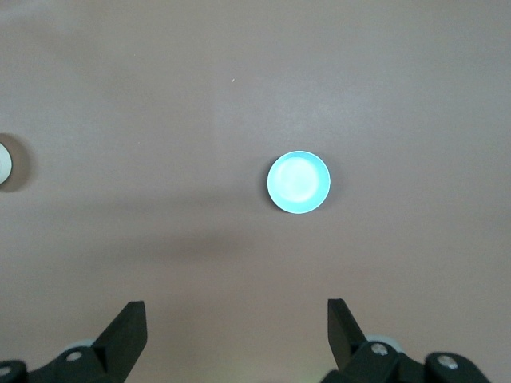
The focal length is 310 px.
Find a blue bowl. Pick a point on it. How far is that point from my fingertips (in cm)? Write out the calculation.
Where the fingertips would meet: pixel (237, 305), depth ≈ 16.4 cm
Blue bowl: pixel (299, 175), depth ≈ 62.4 cm
Ahead = object depth − fingertip depth = 62.4 − 16.4 = 46.0 cm
Right of the fingertips ≈ 9.4 cm
Down from the fingertips ≈ -9.4 cm
Straight-line distance = √(ahead² + right² + down²) = √(46.0² + 9.4² + (-9.4)²) = 47.9 cm
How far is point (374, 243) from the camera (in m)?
0.653
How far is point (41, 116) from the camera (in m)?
0.618
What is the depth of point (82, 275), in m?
0.660
